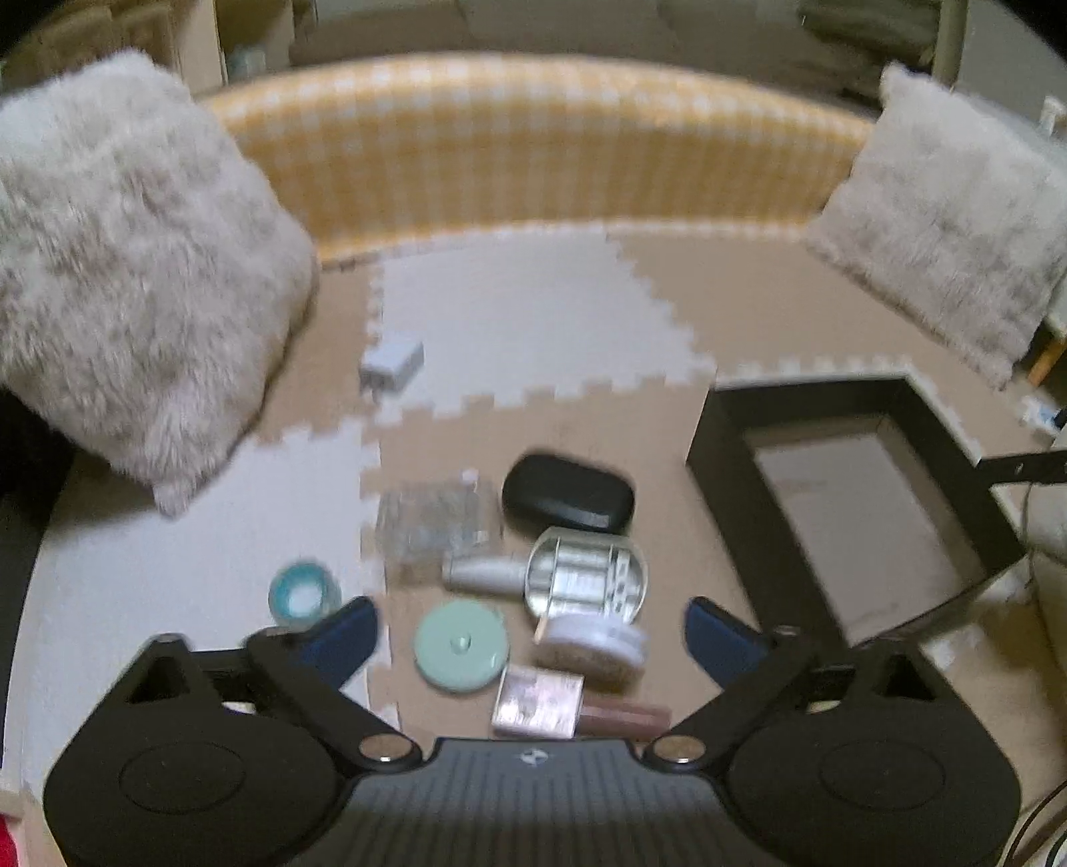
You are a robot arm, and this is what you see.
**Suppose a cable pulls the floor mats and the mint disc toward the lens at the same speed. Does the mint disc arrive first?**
yes

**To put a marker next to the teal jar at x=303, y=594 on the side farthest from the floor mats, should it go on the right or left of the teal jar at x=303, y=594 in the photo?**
left

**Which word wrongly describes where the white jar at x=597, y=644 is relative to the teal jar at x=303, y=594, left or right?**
left

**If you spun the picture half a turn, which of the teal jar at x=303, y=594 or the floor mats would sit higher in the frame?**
the teal jar

